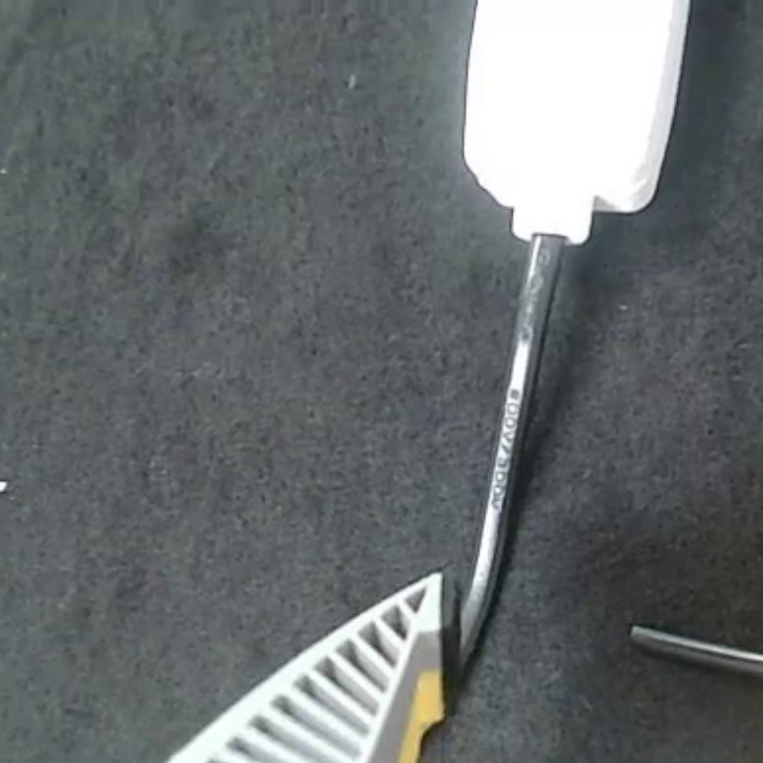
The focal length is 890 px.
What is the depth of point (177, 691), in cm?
16.5
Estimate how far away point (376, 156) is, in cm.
16.1
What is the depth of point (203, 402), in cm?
16.7
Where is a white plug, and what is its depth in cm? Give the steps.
Pixel: (571, 93)
Opposite edges: (467, 109), (669, 124)
Span in pixels = sqrt((669 - 467)**2 + (124 - 109)**2) = 203 px
Actual span ~ 3.1 cm
Distance = focal length * actual span / span in pixels = 890 * 3.1 / 203 = 13.6 cm
